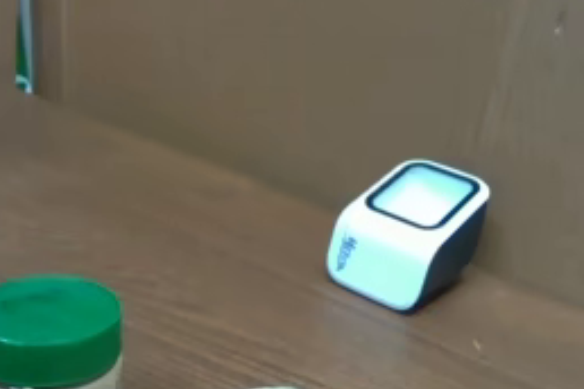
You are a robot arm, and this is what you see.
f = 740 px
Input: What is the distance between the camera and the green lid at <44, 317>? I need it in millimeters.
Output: 328 millimeters
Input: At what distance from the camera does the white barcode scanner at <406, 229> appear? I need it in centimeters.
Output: 57.0 centimeters
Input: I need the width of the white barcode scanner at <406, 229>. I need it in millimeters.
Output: 109 millimeters
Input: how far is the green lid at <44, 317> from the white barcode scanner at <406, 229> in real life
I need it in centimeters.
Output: 30.4 centimeters
